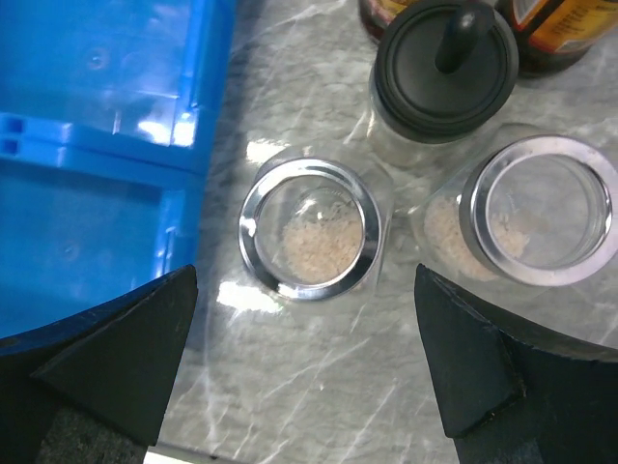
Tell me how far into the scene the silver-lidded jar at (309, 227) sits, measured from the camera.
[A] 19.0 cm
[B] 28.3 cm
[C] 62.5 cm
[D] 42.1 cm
B
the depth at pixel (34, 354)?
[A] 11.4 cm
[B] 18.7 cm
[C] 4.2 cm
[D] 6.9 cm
D
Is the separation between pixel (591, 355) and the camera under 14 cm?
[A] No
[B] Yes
B
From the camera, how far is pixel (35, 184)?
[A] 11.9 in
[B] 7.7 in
A
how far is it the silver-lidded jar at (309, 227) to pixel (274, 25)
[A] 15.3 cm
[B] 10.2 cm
A
